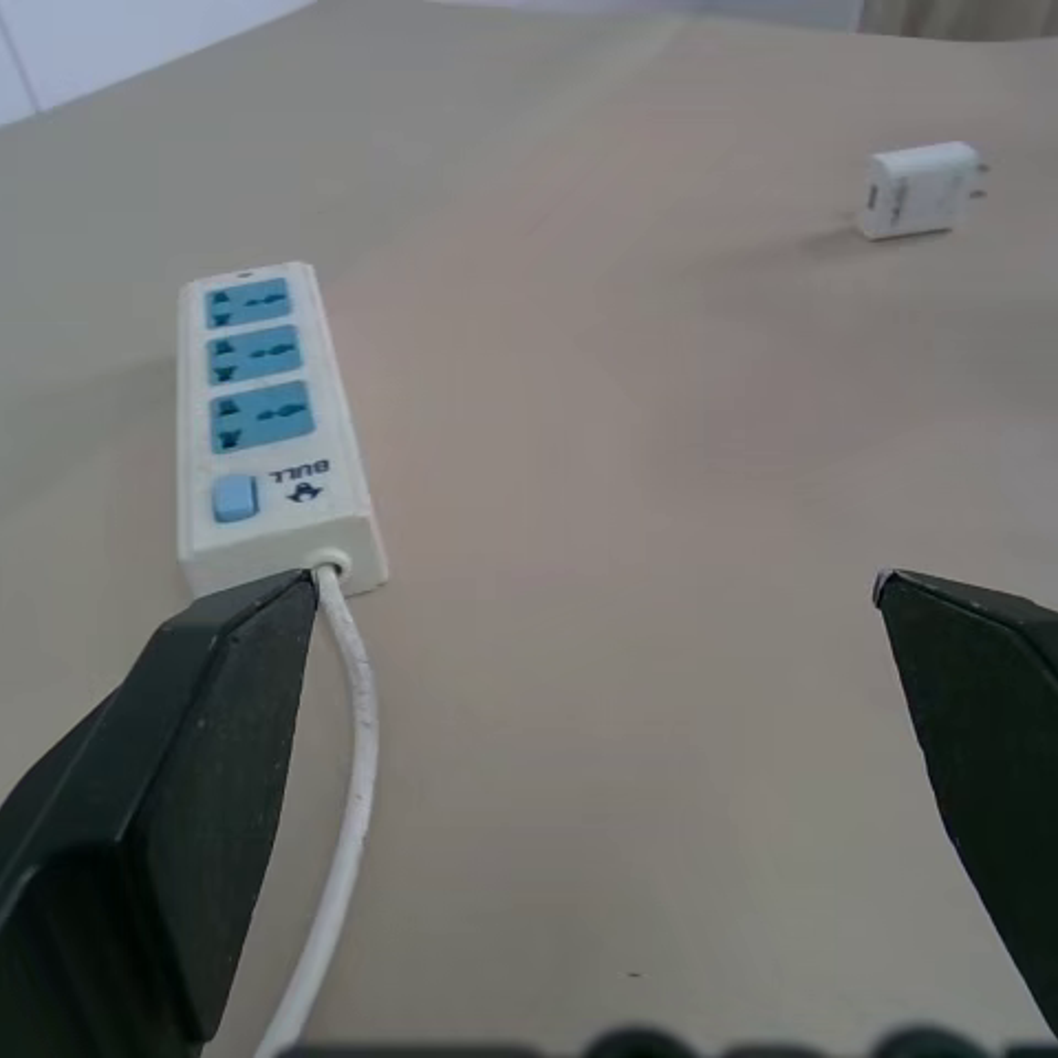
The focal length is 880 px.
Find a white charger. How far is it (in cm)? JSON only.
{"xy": [920, 190], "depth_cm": 41.0}
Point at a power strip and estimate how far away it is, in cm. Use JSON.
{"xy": [265, 428], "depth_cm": 27.4}
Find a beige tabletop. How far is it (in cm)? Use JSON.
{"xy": [688, 505], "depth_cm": 29.3}
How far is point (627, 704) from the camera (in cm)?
23.6
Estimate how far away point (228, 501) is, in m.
0.250
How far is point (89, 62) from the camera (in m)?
0.654
